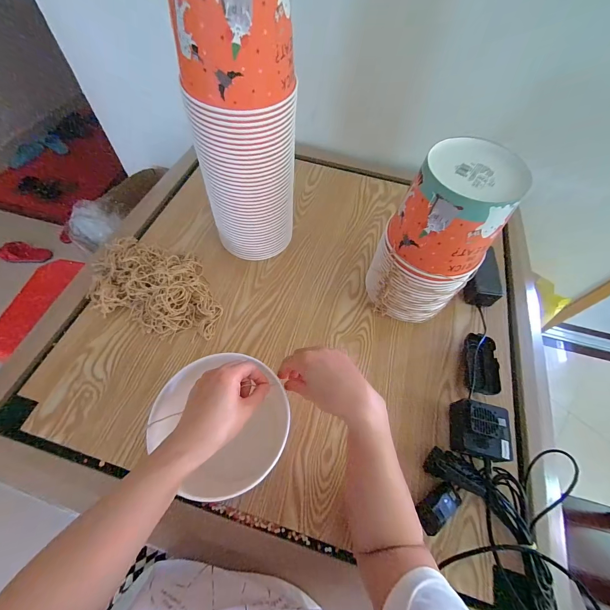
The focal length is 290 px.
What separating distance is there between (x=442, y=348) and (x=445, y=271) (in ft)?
0.573

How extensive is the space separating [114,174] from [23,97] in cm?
29.6

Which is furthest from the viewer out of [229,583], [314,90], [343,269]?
[314,90]

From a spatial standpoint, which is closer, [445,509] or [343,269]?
[445,509]

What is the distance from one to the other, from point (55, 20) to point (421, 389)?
1.293 meters

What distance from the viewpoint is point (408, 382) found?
510mm

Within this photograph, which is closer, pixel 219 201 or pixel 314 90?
pixel 219 201

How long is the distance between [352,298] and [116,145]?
105.5 cm

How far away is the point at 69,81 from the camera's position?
2.986ft

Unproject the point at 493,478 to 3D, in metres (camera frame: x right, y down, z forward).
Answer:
(0.276, 0.254, 0.424)

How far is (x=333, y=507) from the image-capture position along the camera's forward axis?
41.8cm

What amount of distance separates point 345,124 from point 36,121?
38.31 inches

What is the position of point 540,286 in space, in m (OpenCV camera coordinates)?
(0.738, -0.057, 0.907)

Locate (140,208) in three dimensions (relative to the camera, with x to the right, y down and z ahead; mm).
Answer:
(-388, -229, 683)

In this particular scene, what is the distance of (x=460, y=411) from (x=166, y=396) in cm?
43.0

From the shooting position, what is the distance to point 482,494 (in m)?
0.418

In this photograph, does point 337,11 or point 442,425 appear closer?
point 442,425

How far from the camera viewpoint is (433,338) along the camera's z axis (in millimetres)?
552

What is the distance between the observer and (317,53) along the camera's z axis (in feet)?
2.363

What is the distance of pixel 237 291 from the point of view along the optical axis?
58.5cm

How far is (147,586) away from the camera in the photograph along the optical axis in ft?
1.029

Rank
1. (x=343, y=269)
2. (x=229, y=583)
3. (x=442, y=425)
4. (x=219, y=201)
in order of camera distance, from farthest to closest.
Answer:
(x=343, y=269) → (x=219, y=201) → (x=442, y=425) → (x=229, y=583)

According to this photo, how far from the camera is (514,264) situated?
65.1 cm
